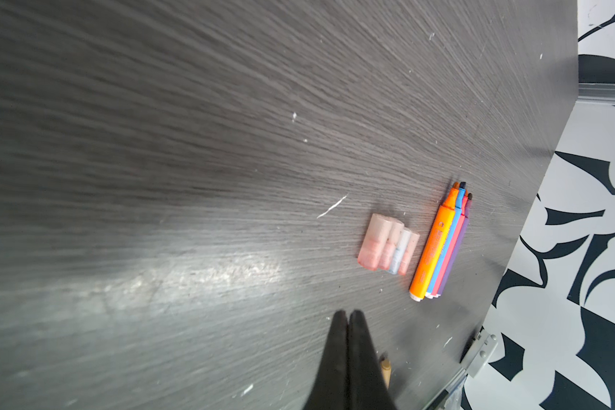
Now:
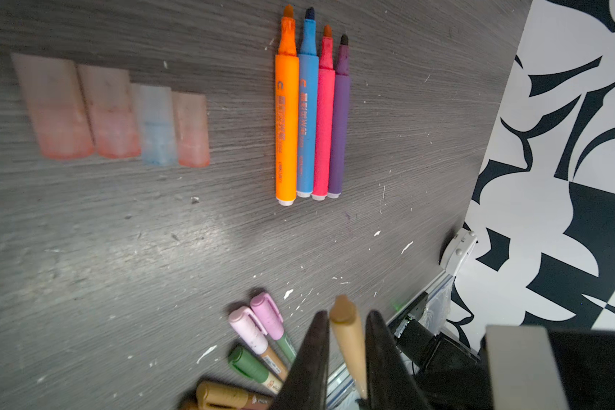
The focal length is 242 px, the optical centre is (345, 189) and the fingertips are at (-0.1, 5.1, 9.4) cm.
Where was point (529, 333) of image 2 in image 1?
out of view
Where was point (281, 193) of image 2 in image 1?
[418, 292]
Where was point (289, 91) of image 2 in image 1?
[445, 229]
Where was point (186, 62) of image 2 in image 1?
[410, 212]
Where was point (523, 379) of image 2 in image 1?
out of view
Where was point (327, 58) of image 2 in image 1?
[463, 209]
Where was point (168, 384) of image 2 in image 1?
out of view
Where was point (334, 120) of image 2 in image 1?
[454, 245]
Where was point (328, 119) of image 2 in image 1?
[453, 245]
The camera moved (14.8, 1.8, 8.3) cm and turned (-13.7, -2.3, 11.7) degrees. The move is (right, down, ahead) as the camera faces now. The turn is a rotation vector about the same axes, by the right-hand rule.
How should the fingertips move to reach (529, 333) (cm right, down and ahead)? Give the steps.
In image 1: out of view, so can't triangulate
Estimated depth ≈ 8.9 cm
Right of the camera ≈ 6.8 cm
Down from the camera ≈ 5.0 cm
Offset = (right, down, depth) − fingertips = (6.8, 5.0, 8.9) − (-0.1, 5.1, 9.4) = (6.9, -0.1, -0.5) cm
Between the fingers? no
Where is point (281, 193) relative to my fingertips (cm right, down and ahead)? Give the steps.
In image 1: (418, 292)
Lens distortion: small
Corrected for the turn = (418, 292) rotated by (13.7, 2.3, -11.7) degrees = (437, 214)
Parallax in x = 437 − 281 = 156 px
Pixels from centre = 437 − 345 = 92 px
Depth = (focal length × move right − pixels from centre × move ahead) ÷ parallax = (242 × 14.8 − 92 × 8.3) ÷ 156 = (3581.6 − 763.6) ÷ 156 = 2818 ÷ 156 = 18.1 cm
Right of the camera = (x − centre x) × depth ÷ focal length = (281 − 345) × 18.1 ÷ 242 = -4.8 cm
Down from the camera = (y − centre y) × depth ÷ focal length = (193 − 189) × 18.1 ÷ 242 = 0.3 cm
Offset = (right, down, depth) − fingertips = (-4.8, 0.3, 18.1) − (-0.1, 5.1, 9.4) = (-4.7, -4.8, 8.7) cm
Between the fingers? no
